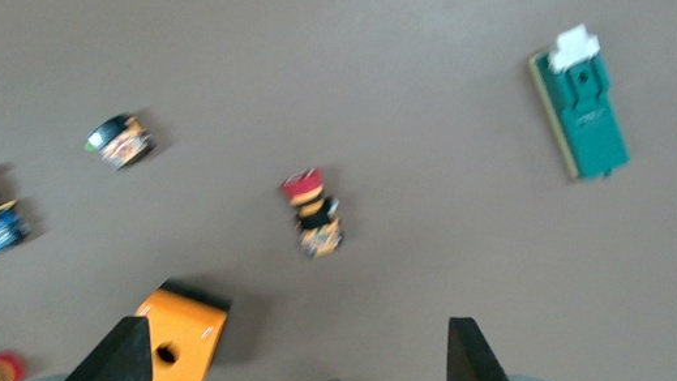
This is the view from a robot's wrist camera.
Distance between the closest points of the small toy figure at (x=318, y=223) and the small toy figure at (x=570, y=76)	0.21 m
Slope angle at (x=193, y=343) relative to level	1 deg
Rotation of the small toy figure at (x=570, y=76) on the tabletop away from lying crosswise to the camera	66 deg
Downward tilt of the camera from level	79 deg
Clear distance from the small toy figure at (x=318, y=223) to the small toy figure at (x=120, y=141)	0.13 m
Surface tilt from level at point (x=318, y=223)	2 deg
